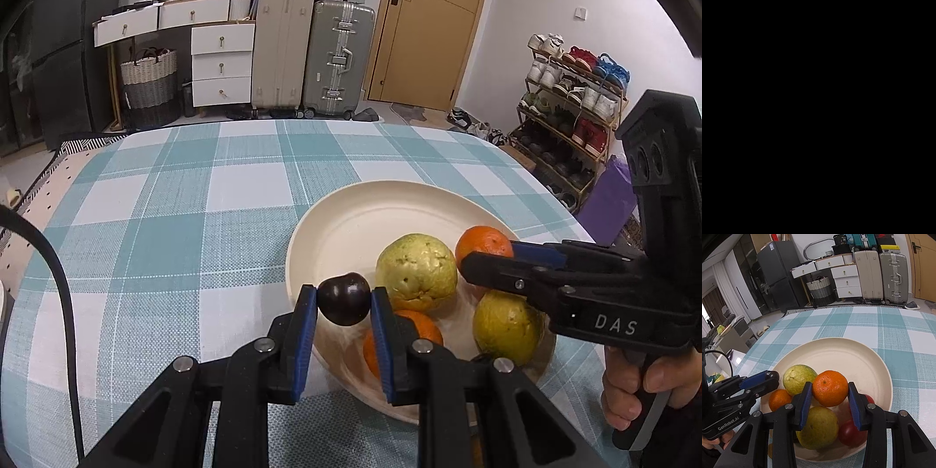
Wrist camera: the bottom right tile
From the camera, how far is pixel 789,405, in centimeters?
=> 7.5 cm
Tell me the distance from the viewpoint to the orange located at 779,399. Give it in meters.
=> 0.131 m
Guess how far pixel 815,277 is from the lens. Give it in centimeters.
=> 176.1 cm
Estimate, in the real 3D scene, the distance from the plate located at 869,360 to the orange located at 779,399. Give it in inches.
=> 5.5 in
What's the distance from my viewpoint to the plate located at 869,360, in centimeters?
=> 15.2 cm
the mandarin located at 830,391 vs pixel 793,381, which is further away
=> pixel 793,381
